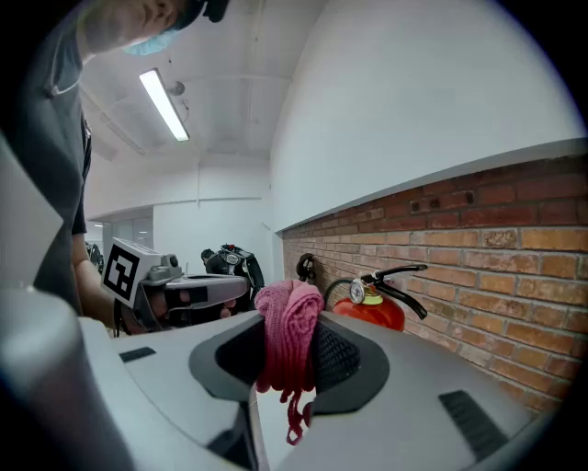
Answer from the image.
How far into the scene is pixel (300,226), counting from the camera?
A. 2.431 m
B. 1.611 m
B
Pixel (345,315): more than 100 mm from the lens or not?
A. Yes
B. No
A
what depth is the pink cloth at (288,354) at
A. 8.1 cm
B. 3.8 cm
A
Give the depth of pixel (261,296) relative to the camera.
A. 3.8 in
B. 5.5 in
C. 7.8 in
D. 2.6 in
A
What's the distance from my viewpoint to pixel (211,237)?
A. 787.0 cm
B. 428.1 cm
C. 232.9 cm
C
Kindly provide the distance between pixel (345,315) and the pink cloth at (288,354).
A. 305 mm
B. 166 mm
B
